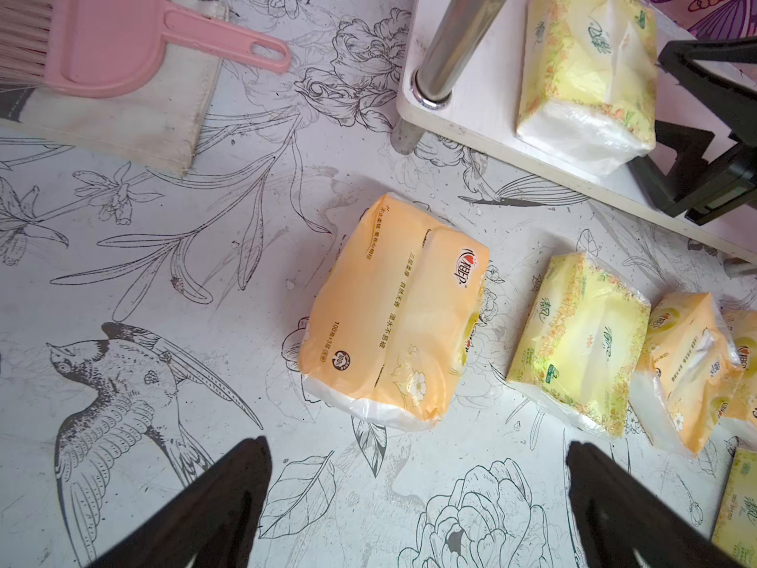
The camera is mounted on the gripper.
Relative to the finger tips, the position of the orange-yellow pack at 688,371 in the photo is higher.
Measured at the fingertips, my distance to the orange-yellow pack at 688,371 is 33.5 cm.
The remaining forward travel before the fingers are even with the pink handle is 21.6 cm.
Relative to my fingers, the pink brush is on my left.
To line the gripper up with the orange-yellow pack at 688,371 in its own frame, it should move 25.8 cm right and 12.5 cm down.
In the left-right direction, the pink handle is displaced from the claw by 14.6 cm left.
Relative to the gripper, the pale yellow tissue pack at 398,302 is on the left.
